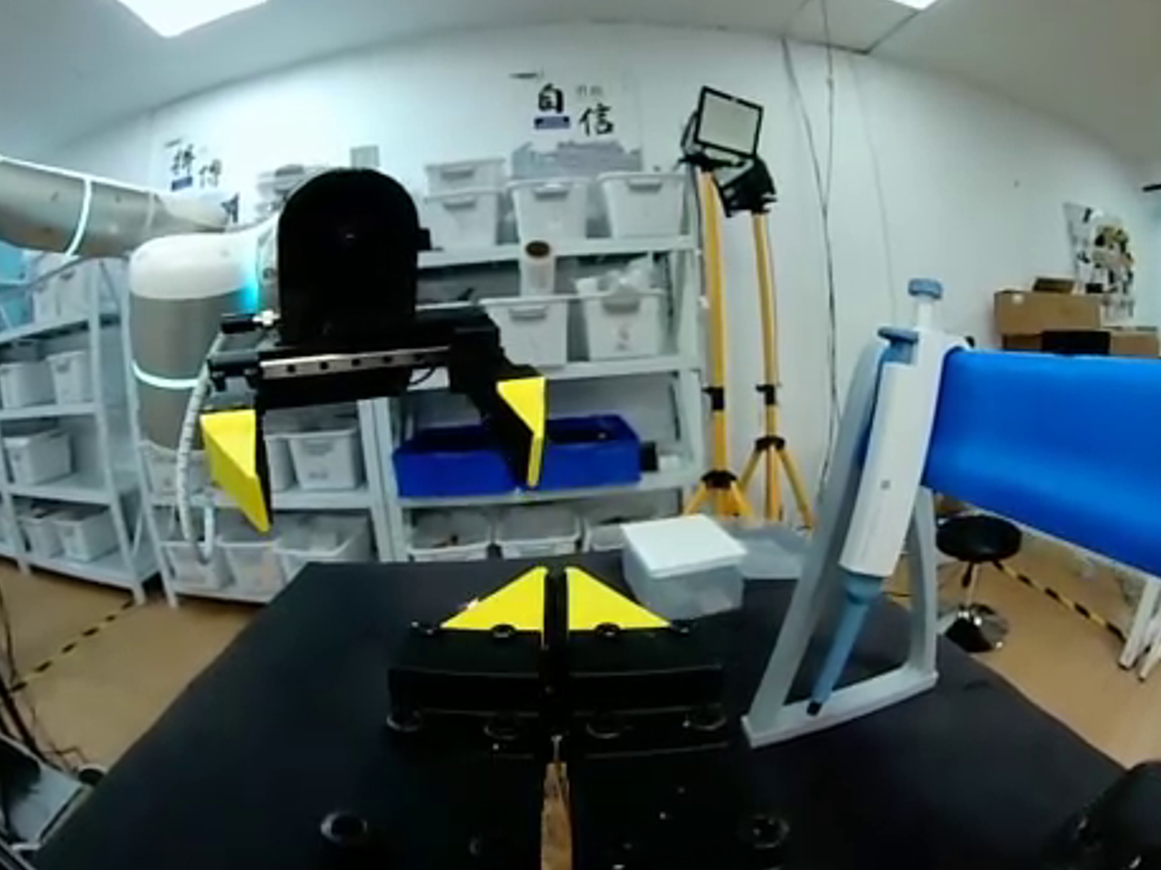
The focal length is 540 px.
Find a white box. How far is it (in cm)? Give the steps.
Pixel: (552, 208)
Opposite edges: (517, 212), (585, 212)
Span in the image = 585 - 517 = 68 px
Real span ≈ 24.1 cm
Depth = focal length × real span / span in the image = 540 × 24.1 / 68 = 191.4 cm
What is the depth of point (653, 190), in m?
1.770
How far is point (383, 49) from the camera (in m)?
2.185
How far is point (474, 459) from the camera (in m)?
1.749
